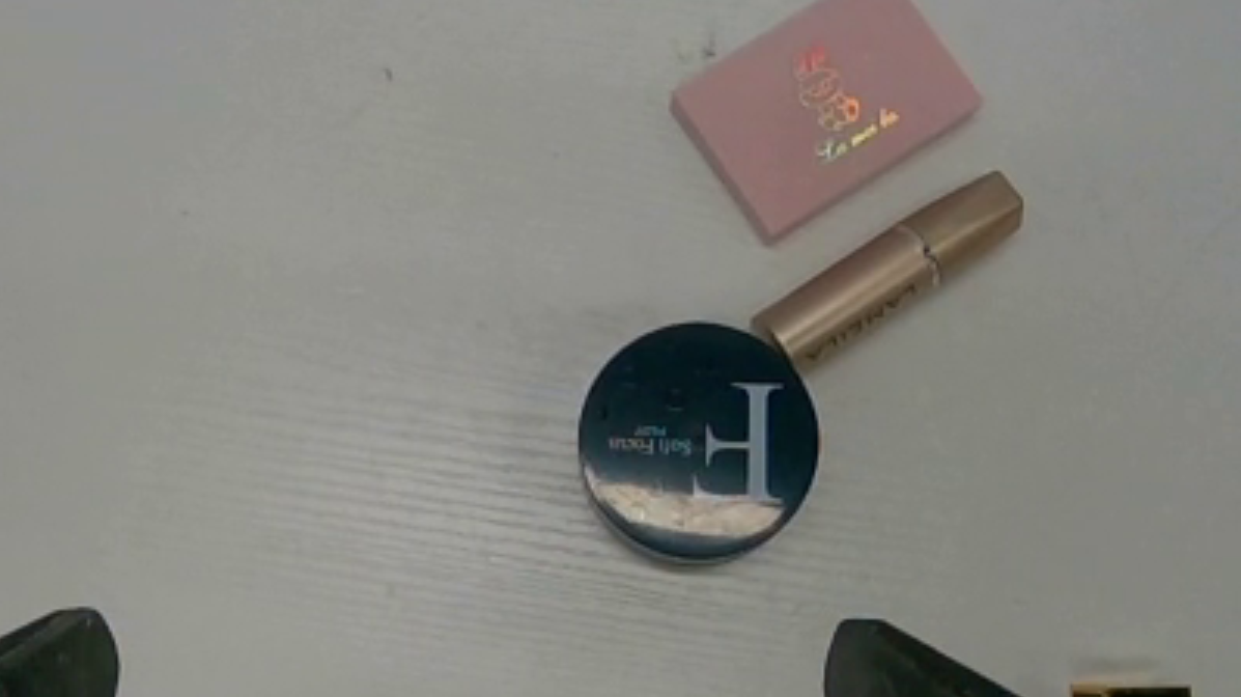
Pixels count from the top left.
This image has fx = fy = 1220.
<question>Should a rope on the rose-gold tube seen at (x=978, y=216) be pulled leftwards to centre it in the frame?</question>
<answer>yes</answer>
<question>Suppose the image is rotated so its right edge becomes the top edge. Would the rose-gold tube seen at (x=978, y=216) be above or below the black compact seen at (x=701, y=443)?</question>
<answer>above</answer>
